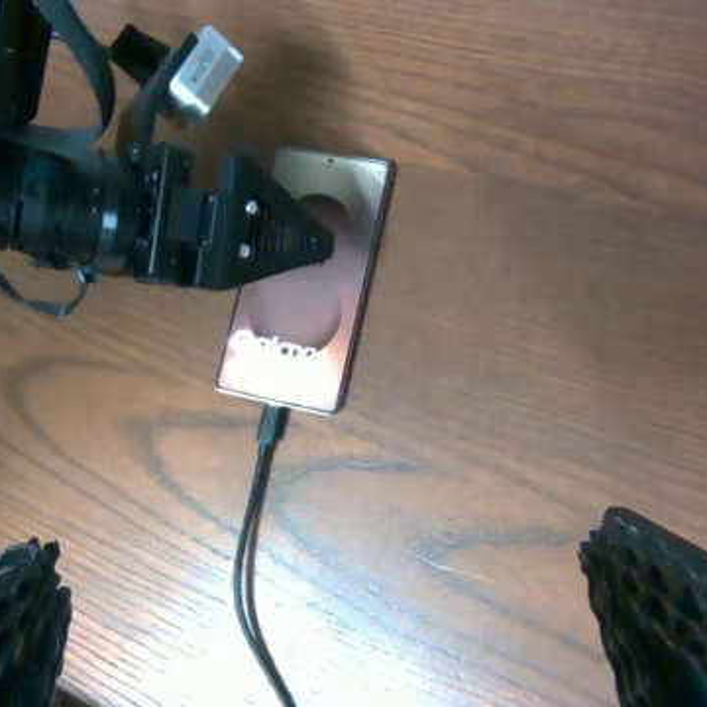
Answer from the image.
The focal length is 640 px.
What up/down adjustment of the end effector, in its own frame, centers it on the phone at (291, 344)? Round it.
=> down by 3 in
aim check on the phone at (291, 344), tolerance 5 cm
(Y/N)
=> N
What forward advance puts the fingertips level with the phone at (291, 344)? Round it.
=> 11 in
